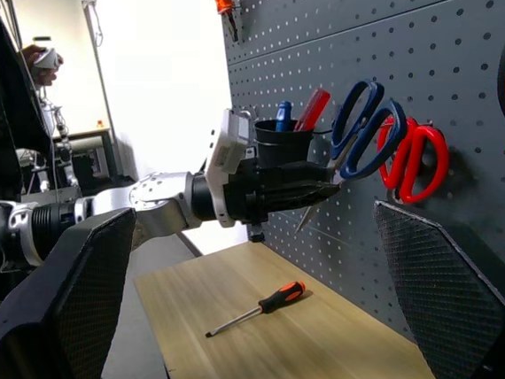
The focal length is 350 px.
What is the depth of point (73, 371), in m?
0.063
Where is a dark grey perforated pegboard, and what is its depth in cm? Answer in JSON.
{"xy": [434, 54], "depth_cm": 32.0}
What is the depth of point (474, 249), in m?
0.068
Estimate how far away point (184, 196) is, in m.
0.334
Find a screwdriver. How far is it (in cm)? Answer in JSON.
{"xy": [291, 292], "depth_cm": 57.1}
